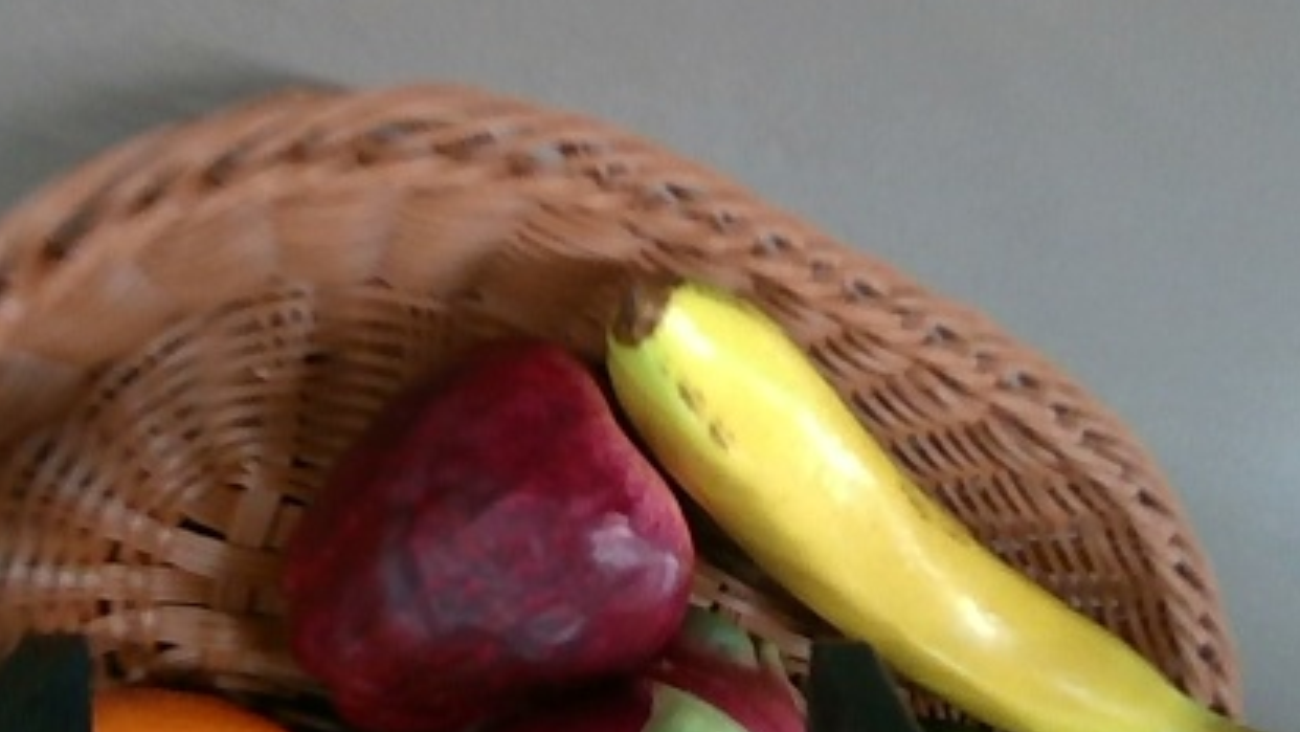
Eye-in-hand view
Question: A curtain drawn across the picture starting from the right side would cover which first, the yellow banana or the dark red apple?
A: the dark red apple
B: the yellow banana
Answer: B

Question: To push the dark red apple away from the yellow banana, should I put my hand on the left or right side of the dark red apple, as seen from the camera?
A: right
B: left
Answer: A

